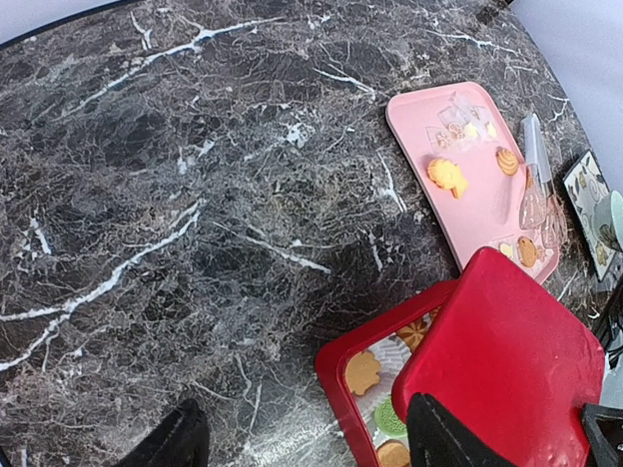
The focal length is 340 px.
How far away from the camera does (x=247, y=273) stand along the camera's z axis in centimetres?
29.4

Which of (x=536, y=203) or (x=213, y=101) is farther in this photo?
(x=536, y=203)

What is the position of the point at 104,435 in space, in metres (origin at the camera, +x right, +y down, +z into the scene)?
(-0.176, 0.174, 0.220)

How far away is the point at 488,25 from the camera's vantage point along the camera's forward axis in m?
0.543

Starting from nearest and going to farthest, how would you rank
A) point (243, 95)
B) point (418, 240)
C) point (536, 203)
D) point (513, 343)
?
1. point (513, 343)
2. point (243, 95)
3. point (418, 240)
4. point (536, 203)

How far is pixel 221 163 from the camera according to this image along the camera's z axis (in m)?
0.307

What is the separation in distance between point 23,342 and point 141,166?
0.641 ft

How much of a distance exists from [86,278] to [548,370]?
15.07 inches

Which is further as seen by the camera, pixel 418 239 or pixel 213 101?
pixel 418 239

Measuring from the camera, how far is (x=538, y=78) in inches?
22.26

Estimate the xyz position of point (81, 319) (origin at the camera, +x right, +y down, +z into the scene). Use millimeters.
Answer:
(-193, 73, 237)

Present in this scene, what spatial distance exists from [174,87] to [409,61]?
31.4cm

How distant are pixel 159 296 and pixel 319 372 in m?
0.153

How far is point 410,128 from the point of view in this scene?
1.268ft

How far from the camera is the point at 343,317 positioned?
0.315 metres

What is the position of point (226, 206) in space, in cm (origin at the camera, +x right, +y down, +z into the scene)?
(-7.6, -2.5, 30.0)

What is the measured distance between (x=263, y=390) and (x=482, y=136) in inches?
16.59

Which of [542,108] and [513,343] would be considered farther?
[542,108]

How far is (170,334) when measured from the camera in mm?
261

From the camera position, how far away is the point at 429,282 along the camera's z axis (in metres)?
0.355

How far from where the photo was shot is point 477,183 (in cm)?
40.9

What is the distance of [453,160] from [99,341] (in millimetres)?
433

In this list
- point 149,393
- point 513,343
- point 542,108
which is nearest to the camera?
point 513,343
